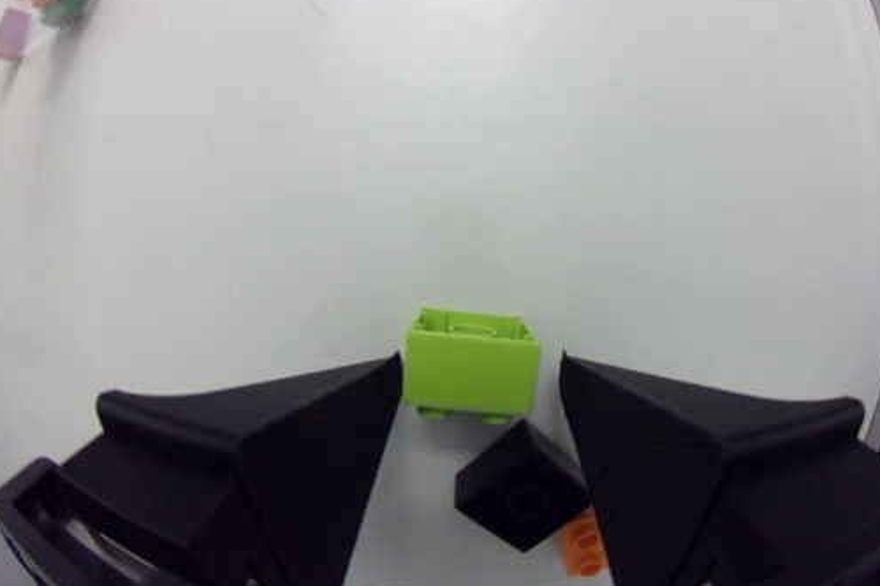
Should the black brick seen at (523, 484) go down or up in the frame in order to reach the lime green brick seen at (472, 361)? Up.
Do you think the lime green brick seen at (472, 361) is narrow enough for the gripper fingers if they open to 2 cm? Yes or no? No.
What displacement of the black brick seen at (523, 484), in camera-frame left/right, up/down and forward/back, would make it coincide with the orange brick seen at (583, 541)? Right: 2.3 cm, down: 3.2 cm, forward: 0.8 cm.
